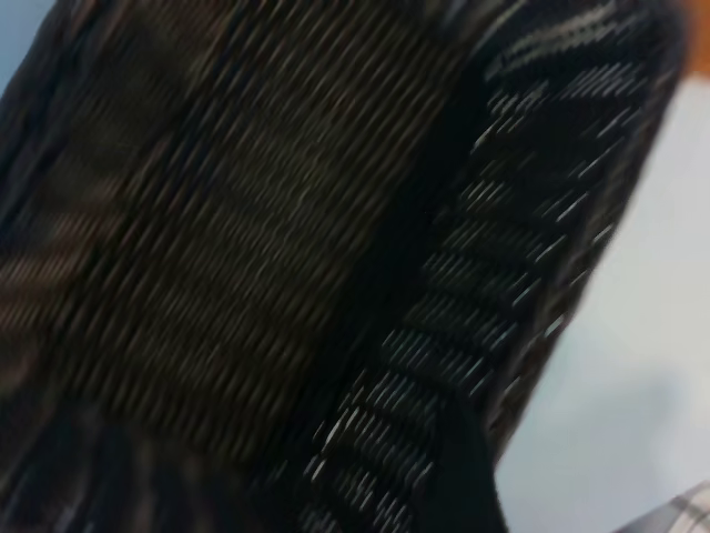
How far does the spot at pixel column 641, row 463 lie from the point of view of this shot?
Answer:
221 mm
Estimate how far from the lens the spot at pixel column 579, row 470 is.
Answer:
210 mm
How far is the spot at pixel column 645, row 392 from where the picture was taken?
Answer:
219 mm
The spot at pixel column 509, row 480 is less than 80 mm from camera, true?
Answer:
nope
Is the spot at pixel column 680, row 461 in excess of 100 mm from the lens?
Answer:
yep
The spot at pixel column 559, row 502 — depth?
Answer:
208 mm
